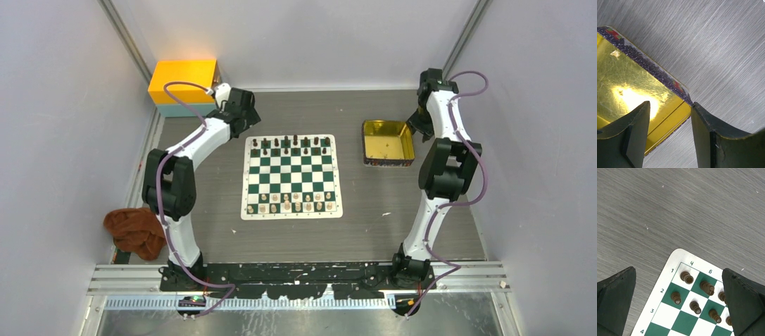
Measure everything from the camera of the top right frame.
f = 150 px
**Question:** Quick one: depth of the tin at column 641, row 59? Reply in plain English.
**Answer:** I'd estimate 7.1 inches.

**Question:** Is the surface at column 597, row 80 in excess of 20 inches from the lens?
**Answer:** no

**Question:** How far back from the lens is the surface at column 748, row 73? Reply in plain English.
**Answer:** About 10.3 inches from the camera.

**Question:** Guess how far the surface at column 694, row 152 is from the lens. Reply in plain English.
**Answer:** Approximately 12.8 inches.

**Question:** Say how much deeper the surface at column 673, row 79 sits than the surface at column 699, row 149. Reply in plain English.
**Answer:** Just about 5.2 inches.

